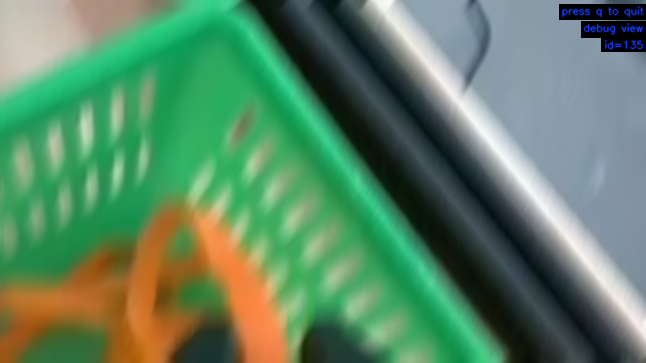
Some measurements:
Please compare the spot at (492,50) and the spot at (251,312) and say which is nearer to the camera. spot at (251,312)
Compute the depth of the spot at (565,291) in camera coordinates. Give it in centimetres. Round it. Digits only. 20
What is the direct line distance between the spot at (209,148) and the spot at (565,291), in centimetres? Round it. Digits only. 10
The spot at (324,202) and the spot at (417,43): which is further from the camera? spot at (417,43)
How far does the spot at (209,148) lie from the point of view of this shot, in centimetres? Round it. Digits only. 16
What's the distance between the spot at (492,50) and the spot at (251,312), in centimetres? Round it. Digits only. 128
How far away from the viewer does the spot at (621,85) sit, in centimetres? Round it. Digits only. 139
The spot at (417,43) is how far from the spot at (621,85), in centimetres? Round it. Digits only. 127
